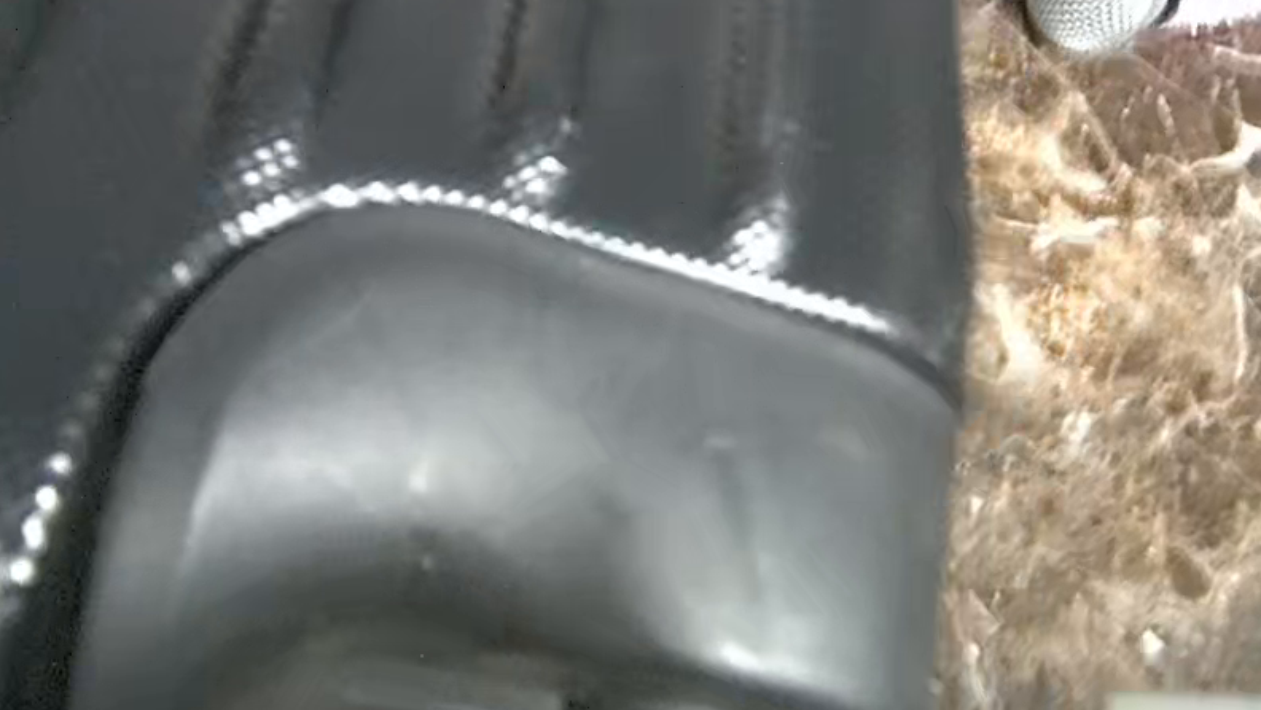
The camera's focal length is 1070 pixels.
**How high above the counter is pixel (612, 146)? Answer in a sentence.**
Pixel (612, 146) is 20.7 cm above the counter.

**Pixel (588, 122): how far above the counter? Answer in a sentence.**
Measured up from the counter, pixel (588, 122) is at 20.7 cm.

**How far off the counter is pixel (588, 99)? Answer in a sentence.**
Measured up from the counter, pixel (588, 99) is at 20.7 cm.

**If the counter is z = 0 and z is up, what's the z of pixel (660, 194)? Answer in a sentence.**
Measured up from the counter, pixel (660, 194) is at 20.7 cm.

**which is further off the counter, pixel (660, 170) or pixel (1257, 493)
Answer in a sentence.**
Of pixel (660, 170) and pixel (1257, 493), pixel (660, 170) is higher.

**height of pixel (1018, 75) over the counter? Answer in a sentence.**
Pixel (1018, 75) is 0.0 cm above the counter.

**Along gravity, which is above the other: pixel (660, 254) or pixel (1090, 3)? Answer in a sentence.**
The one that's higher is pixel (660, 254).

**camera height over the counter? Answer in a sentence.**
The camera is 28.6 cm above the counter.

